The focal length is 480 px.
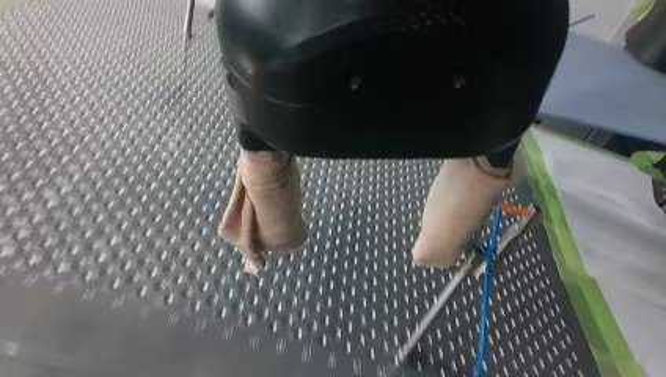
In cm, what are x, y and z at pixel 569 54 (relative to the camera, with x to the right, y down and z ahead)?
(56.1, -36.3, 116.5)

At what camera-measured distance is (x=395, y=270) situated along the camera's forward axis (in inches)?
18.02

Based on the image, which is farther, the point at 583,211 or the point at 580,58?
the point at 580,58

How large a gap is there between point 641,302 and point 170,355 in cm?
52.1

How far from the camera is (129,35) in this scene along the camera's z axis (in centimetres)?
66.5

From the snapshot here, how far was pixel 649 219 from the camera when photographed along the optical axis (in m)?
0.761

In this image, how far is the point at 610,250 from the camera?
0.629 metres

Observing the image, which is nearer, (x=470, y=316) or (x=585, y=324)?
(x=470, y=316)

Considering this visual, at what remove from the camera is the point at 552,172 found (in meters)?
0.765

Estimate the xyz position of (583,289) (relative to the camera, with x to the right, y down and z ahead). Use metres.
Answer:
(0.272, 0.096, 0.533)

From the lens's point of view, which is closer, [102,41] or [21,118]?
[21,118]

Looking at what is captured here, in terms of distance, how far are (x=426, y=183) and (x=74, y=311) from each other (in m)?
0.416

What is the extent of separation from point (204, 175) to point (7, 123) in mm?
184

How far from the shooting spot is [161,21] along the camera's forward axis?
0.735 m

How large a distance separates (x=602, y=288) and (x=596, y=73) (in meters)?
0.742

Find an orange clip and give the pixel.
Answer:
(514, 211)

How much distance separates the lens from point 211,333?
34.2cm

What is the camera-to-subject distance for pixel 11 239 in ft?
1.150

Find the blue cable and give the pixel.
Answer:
(486,302)
